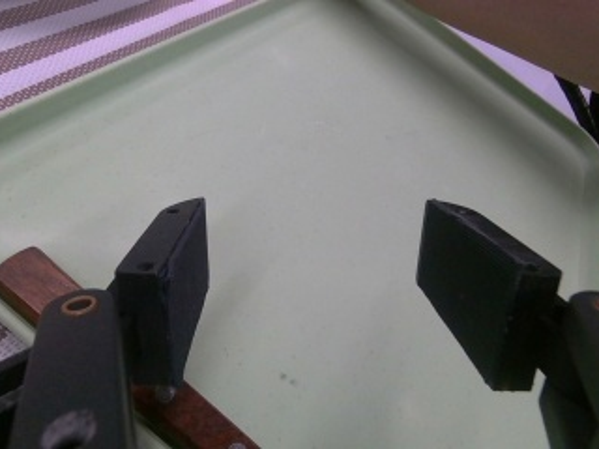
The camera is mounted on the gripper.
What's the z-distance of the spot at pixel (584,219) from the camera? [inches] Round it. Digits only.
12

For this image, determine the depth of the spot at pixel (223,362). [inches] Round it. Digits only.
5

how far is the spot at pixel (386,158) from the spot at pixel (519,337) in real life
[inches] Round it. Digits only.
7

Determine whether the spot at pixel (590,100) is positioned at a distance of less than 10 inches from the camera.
no

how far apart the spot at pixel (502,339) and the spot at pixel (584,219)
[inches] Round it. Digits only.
11

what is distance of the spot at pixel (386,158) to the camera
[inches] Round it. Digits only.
9

